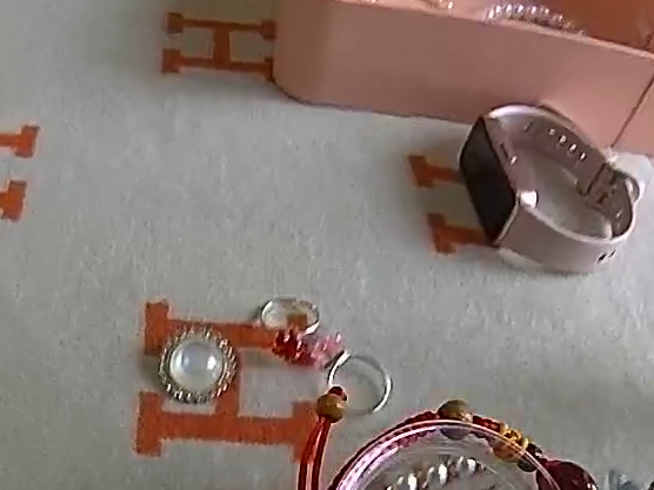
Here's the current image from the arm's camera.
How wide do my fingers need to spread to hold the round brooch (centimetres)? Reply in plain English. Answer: To fit around the round brooch, the fingers should spread 1.9 centimetres.
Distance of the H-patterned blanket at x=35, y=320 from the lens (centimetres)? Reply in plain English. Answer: The camera is separated from the H-patterned blanket by 18.8 centimetres.
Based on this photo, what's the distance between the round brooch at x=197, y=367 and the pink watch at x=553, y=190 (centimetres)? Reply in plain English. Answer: distance from the round brooch to the pink watch is roughly 14.7 centimetres
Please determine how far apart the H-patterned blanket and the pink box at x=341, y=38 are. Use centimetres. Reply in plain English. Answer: The estimated distance from the pink box to the H-patterned blanket is 13.5 centimetres.
